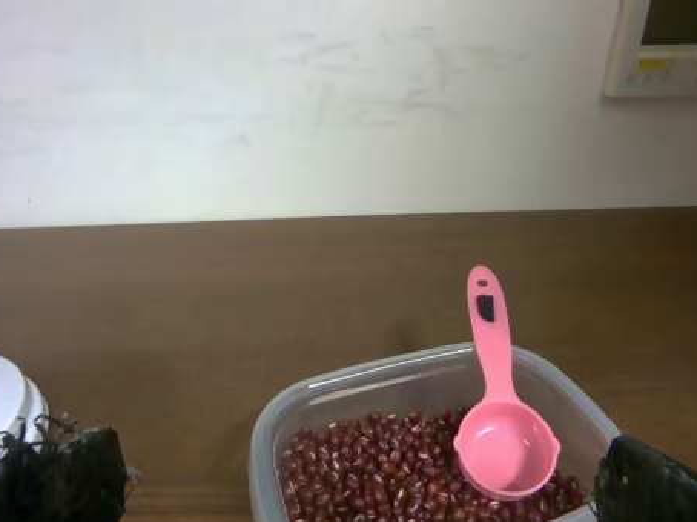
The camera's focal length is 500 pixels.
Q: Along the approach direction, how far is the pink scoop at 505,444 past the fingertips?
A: 11.4 centimetres
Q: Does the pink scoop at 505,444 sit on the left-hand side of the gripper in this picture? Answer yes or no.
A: No
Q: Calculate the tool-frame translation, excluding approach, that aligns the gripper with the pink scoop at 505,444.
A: 6.7 centimetres to the right and 10.4 centimetres down
